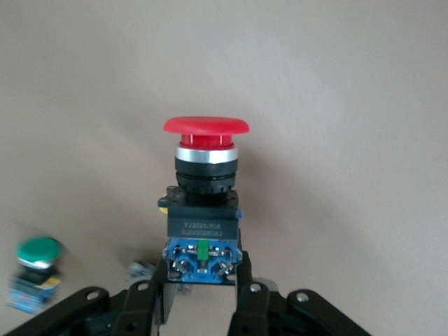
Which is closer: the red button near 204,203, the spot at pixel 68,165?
The red button near 204,203

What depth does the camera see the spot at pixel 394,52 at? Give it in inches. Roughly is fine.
~9 in

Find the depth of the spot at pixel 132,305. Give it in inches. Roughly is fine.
~4 in

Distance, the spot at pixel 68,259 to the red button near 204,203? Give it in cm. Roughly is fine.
~27 cm

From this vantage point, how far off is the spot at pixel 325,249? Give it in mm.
~272 mm

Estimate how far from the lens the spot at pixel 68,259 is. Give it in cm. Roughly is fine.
~31 cm

